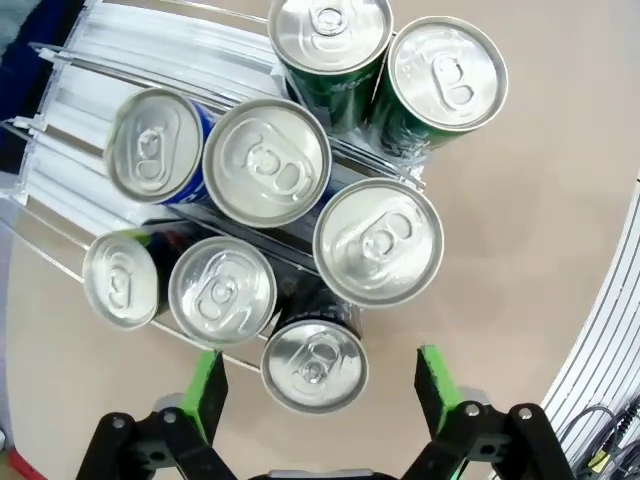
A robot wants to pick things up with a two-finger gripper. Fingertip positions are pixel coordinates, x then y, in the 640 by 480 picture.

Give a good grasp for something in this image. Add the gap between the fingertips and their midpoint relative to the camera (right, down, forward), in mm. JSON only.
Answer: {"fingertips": [[242, 87], [278, 257]], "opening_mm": 86, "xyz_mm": [-30, -34, 167]}

